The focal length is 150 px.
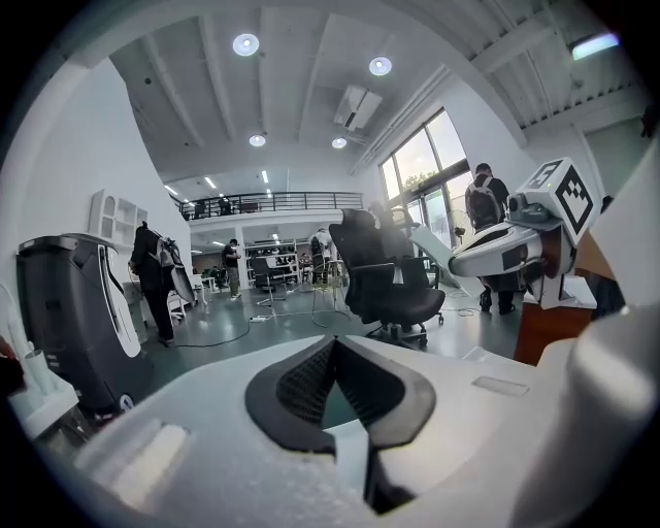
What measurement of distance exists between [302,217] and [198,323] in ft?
15.051

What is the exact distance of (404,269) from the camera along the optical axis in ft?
4.258

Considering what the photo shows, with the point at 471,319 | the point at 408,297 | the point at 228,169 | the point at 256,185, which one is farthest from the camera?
the point at 256,185

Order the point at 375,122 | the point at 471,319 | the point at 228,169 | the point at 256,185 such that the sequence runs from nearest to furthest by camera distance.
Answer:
the point at 471,319, the point at 375,122, the point at 228,169, the point at 256,185

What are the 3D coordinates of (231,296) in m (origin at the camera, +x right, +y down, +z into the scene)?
(-2.821, 1.032, 3.876)

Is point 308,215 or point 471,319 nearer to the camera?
point 471,319

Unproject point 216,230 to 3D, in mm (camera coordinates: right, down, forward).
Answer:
(-4200, -1067, 4838)

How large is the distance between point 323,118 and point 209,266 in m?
7.123

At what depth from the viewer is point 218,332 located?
163.0 centimetres

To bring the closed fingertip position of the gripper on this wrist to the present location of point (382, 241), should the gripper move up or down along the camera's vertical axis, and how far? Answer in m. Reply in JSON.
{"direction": "up", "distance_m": 0.215}

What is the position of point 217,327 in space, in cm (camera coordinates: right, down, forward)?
(-160.6, 94.8, 178.8)

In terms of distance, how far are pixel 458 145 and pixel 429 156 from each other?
37.75 inches

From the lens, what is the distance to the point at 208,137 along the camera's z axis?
3.967 metres

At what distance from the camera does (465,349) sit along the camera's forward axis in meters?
0.868

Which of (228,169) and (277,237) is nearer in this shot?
(228,169)

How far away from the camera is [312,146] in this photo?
5480 millimetres

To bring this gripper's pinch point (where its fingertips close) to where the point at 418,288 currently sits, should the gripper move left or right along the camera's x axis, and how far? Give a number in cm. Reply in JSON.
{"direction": "right", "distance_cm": 68.3}

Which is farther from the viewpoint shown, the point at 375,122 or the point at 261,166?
the point at 261,166

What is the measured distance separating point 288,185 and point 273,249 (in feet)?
8.421

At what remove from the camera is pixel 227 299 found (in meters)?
3.591

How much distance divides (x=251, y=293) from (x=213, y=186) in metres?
4.976

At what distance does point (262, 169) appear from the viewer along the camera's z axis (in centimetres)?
517.3

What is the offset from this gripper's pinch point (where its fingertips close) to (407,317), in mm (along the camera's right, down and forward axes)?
(356, 222, 570)

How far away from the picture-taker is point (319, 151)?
560.2 centimetres

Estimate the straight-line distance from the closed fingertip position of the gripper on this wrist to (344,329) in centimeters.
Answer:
166.6

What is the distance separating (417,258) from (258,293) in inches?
166.40

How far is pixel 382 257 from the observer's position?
4.214ft
